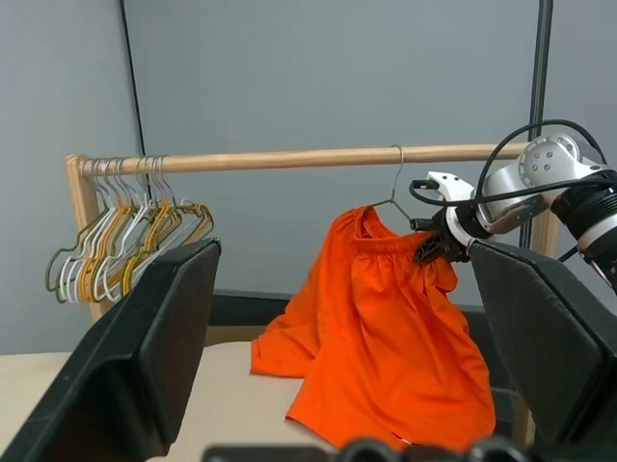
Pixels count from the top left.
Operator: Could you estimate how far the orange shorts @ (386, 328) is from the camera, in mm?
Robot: The camera is 559 millimeters from the orange shorts @ (386, 328).
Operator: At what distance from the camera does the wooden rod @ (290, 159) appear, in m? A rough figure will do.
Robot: It's roughly 0.62 meters from the lens.
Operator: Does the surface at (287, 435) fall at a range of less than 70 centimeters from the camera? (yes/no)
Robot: yes
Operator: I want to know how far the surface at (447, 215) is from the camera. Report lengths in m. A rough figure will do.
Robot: It's about 0.45 meters away.
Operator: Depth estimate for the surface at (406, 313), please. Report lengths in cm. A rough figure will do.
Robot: About 56 centimeters from the camera.
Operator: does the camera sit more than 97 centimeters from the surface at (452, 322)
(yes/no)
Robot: no
